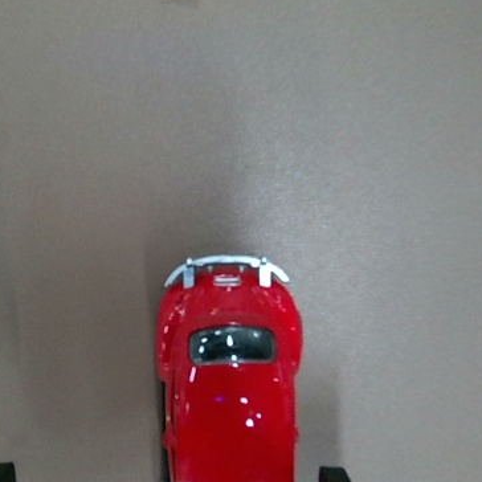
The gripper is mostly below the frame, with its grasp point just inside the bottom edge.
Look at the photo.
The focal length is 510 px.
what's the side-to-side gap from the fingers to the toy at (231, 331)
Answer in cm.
Lining my fingers up with the toy at (231, 331) takes a sideways move of 1.8 centimeters to the right.
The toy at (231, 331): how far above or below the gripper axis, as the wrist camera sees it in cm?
In the gripper frame, the vertical correction needed to align with the toy at (231, 331) is 5.1 centimeters up.
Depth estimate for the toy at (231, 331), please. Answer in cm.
The toy at (231, 331) lies at roughly 14.4 centimeters from the camera.
